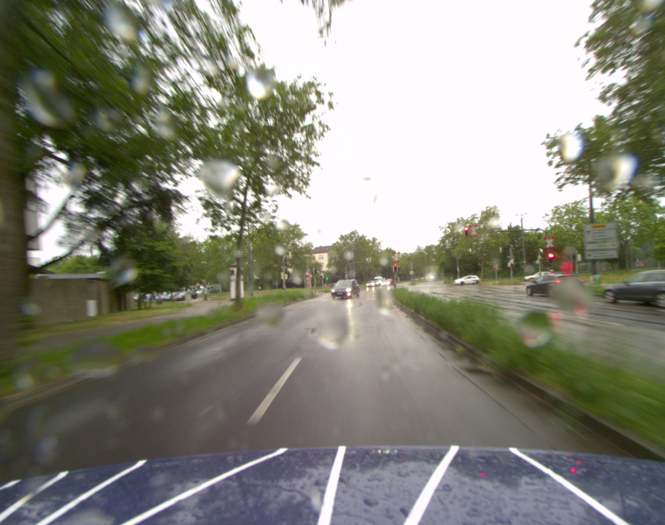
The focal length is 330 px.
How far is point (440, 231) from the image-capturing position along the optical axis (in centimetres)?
7737

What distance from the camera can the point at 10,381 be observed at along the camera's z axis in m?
5.35

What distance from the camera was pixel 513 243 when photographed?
216 feet

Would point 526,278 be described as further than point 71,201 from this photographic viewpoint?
Yes

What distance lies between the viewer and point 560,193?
18.7 metres

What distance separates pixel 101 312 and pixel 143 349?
18875mm

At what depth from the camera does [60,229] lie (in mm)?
13126

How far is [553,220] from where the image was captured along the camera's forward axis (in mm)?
57052

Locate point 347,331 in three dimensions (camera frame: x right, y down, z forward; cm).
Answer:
(52, 237, 1127)

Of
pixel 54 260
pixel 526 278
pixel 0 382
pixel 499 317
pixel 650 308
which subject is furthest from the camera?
pixel 526 278

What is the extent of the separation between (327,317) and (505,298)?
16.5 m

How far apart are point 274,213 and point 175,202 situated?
195 inches

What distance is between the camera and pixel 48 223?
13.8 meters

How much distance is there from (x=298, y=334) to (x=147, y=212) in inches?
412

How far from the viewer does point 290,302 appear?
78.3 feet

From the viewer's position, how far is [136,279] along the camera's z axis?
26.0 m

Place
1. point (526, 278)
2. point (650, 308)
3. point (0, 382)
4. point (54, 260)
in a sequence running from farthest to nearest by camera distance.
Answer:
point (526, 278)
point (54, 260)
point (650, 308)
point (0, 382)

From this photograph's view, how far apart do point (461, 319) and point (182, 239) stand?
110 ft

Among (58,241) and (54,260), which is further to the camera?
(54,260)

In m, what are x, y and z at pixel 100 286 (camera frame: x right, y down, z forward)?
(-16.10, 1.71, 23.63)

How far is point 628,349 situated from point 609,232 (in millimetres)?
8285

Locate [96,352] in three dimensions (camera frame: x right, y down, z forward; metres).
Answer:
(-5.80, 2.22, 8.27)

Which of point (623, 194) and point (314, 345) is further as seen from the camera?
point (623, 194)
